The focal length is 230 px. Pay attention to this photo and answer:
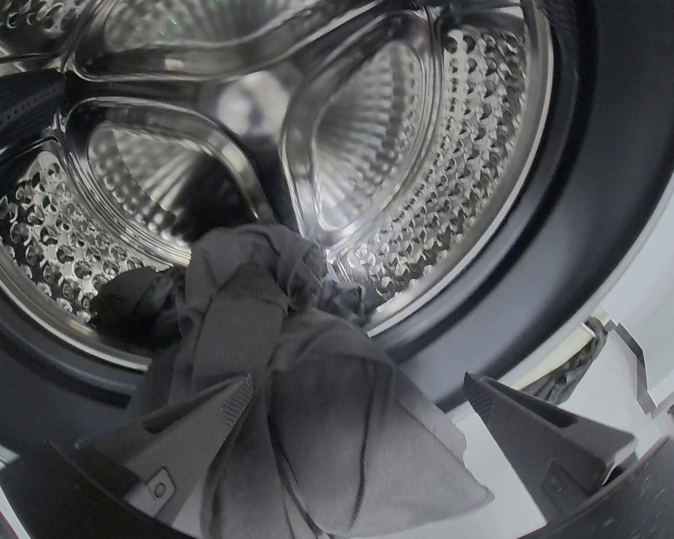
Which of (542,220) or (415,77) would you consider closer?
(542,220)

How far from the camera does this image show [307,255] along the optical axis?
190 millimetres

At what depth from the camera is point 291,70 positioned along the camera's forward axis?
0.182m

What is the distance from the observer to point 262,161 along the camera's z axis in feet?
0.798

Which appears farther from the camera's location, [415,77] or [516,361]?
[415,77]

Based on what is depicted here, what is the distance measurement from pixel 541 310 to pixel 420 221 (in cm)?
21.8

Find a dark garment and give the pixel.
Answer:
(328, 417)

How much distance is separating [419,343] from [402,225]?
20.8 cm

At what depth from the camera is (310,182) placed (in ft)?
0.915

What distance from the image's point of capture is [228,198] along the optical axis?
0.987 ft

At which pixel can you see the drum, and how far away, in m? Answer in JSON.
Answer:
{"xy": [223, 105], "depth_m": 0.190}

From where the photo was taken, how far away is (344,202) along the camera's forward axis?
0.353 meters

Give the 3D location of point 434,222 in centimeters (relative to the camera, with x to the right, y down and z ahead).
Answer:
(12.6, -6.1, 27.2)

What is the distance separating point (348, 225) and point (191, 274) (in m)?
0.270

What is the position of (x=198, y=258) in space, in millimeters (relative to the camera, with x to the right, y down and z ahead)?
(-101, -8, 150)

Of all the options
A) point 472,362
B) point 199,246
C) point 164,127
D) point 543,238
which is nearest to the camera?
point 543,238

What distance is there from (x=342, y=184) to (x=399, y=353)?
267 mm

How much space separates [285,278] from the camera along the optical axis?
6.85 inches

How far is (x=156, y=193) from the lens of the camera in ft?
0.832
